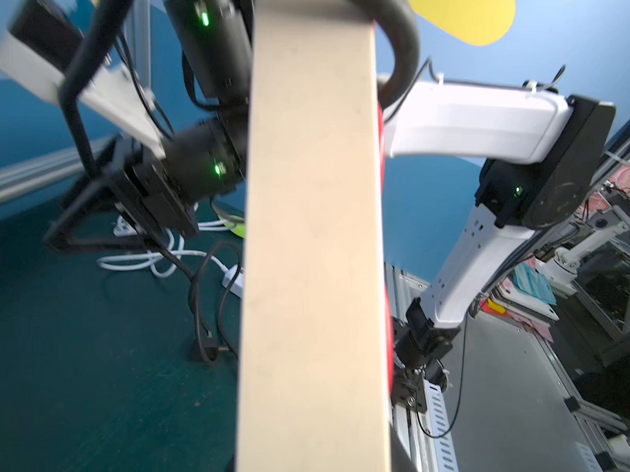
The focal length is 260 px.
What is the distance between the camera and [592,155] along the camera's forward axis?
0.269 m

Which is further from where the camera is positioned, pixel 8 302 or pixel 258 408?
pixel 8 302

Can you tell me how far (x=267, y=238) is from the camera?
0.053m

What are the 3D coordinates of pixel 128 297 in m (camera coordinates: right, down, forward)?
(-0.294, 0.092, 0.415)

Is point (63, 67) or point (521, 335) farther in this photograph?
point (521, 335)

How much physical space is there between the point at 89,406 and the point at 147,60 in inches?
23.88

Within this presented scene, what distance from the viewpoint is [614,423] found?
61.7cm

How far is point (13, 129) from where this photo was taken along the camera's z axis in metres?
0.427

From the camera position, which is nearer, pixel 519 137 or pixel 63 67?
pixel 63 67

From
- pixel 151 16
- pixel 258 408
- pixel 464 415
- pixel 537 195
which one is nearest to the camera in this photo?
pixel 258 408

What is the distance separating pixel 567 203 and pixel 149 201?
421mm

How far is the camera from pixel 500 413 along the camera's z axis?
527 mm

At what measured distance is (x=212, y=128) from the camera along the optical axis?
0.211 meters

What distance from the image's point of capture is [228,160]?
212 mm

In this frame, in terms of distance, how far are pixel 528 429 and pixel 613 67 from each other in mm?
691

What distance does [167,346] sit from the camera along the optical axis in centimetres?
38.2

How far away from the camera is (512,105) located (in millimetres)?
244

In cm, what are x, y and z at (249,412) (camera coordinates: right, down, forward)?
(-1.2, 3.1, 4.7)

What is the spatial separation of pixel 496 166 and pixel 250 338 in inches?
14.93

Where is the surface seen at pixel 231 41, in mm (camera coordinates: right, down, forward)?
(-55, -119, 184)

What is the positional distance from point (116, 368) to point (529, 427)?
77.0 centimetres

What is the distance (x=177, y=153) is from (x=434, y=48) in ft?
1.821

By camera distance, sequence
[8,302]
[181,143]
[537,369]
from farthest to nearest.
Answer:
[537,369] → [8,302] → [181,143]
